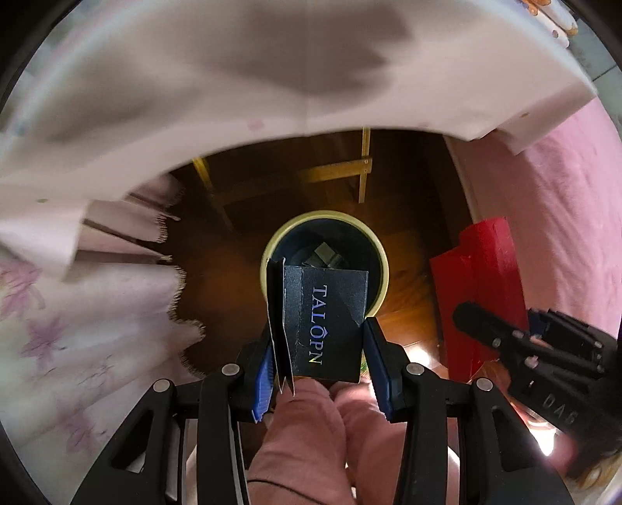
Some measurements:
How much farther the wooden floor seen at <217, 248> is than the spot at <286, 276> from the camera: 550 mm.
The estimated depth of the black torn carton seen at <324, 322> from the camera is 106 mm.
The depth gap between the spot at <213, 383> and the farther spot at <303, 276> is 43 mm.
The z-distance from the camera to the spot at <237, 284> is 658 mm.
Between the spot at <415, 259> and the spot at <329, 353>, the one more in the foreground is the spot at <329, 353>.
